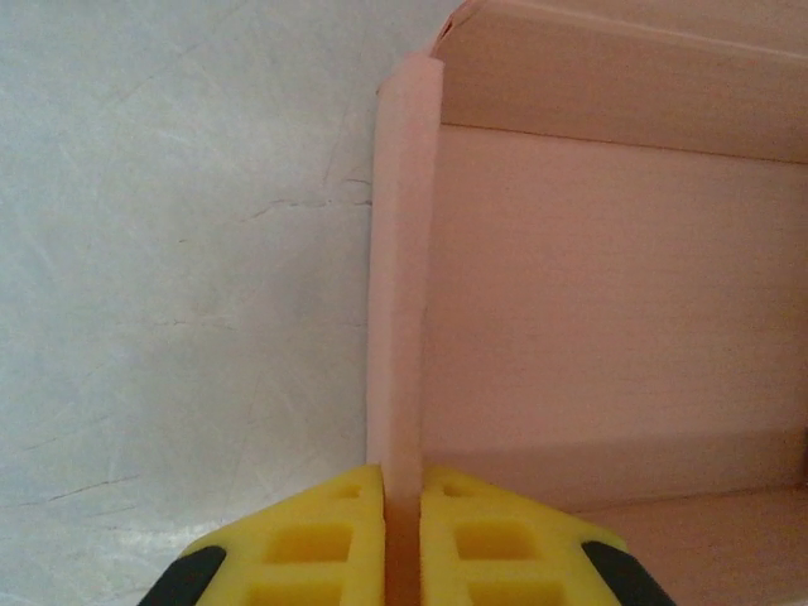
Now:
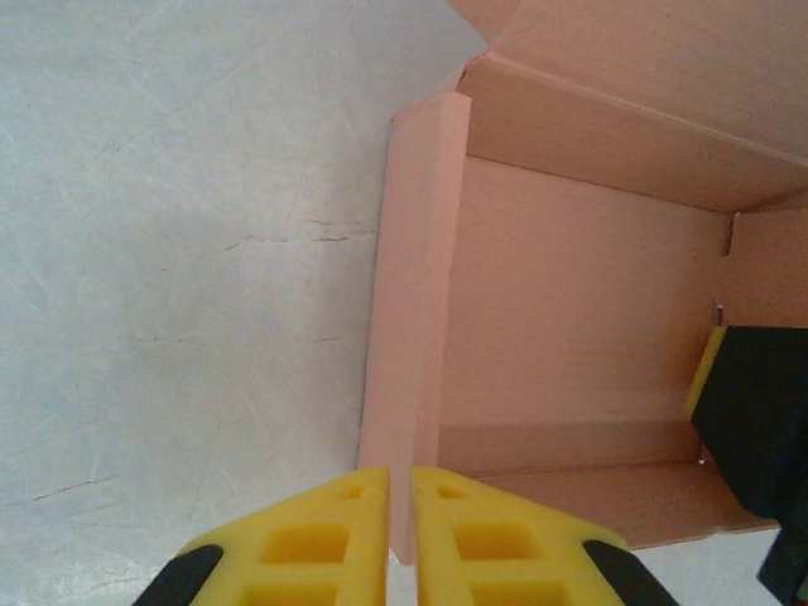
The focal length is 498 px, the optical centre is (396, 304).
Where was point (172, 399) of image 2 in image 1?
[196, 391]
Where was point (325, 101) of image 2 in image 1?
[368, 32]
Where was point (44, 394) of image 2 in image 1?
[55, 384]
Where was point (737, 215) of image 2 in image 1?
out of view
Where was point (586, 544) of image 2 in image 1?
on the gripper
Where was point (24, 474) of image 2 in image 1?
[38, 471]
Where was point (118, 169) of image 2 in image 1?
[124, 123]
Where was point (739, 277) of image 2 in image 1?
out of view
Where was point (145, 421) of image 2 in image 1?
[167, 415]
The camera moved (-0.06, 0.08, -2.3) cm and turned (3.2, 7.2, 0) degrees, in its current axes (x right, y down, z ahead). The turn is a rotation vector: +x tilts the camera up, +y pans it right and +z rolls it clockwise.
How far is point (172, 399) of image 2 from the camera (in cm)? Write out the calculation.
Match in image 1: (196, 391)
Lens distortion: small
Corrected for the turn = (196, 391) rotated by (-3.2, -7.2, 0) degrees = (116, 426)
Shift in x = 116 − 172 = -56 px
Pixels from centre = 116 − 396 = -280 px
Depth = (focal length × move right − pixels from centre × move ahead) / shift = (498 × (-0.06) − (-280) × (-2.3)) / (-56) = (-29.88 − 644) / (-56) = -673.88 / (-56) = 12.0 cm
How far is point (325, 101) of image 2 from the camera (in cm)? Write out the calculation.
Match in image 1: (368, 32)
Lens distortion: small
Corrected for the turn = (368, 32) rotated by (-3.2, -7.2, 0) degrees = (306, 63)
Shift in y = 63 − 101 = -38 px
Pixels from centre = 63 − 304 = -241 px
Depth = (focal length × move down − pixels from centre × move ahead) / shift = (498 × 0.08 − (-241) × (-2.3)) / (-38) = (39.84 − 554.3) / (-38) = -514.46 / (-38) = 13.5 cm
